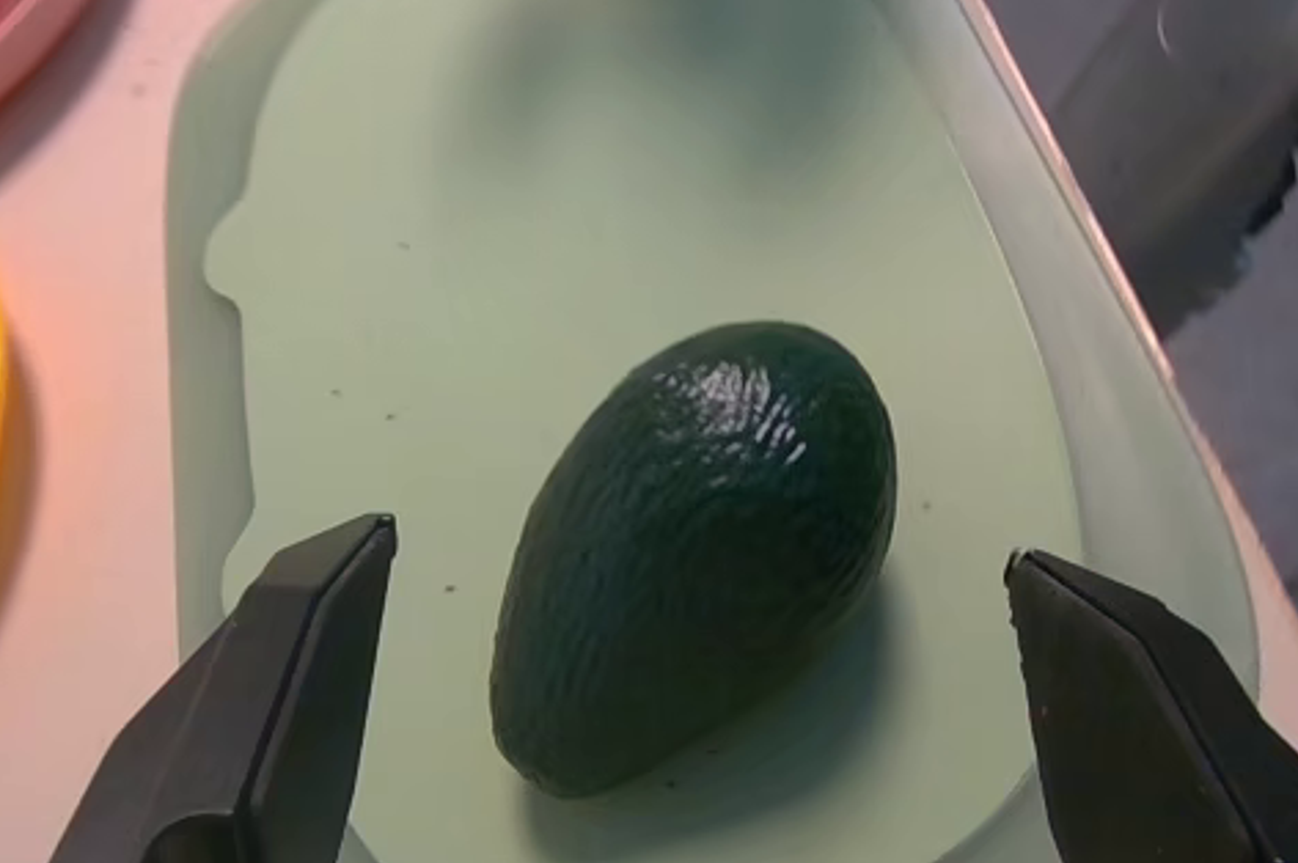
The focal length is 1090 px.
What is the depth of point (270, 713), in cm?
8.7
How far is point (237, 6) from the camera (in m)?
0.341
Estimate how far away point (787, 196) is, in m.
0.252
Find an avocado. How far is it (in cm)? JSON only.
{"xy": [697, 548], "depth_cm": 16.4}
